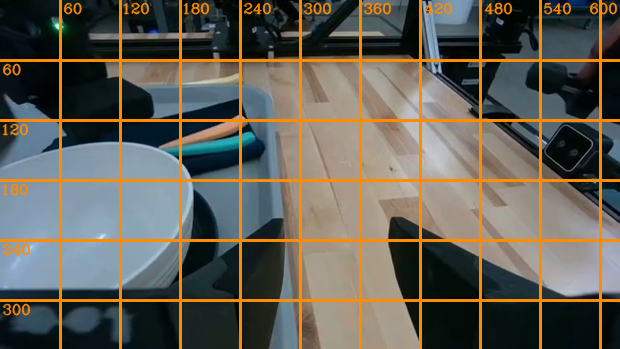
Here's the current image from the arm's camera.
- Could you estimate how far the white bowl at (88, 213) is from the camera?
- 24.1 centimeters.
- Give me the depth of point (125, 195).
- 24.3 centimeters.
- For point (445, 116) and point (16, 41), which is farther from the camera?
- Point (445, 116).
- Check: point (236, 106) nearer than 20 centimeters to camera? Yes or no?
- No.
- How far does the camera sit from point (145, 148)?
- 23.2 centimeters.
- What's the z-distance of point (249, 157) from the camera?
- 36.1 centimeters.
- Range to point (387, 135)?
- 42.6 centimeters.
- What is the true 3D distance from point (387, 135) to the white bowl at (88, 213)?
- 34.3 centimeters.
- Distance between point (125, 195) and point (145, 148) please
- 4.2 centimeters.
